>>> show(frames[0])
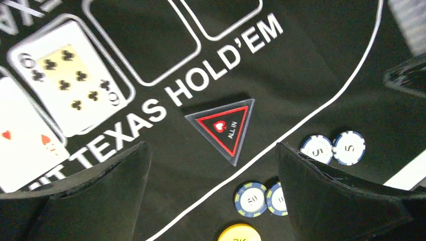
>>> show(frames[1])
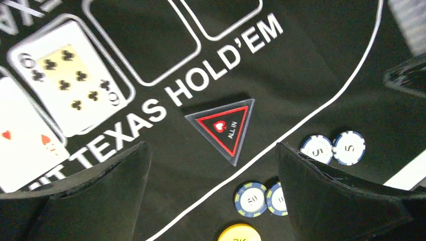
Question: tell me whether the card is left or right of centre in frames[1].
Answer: Left

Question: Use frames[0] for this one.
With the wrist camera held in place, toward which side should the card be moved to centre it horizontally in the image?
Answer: Right

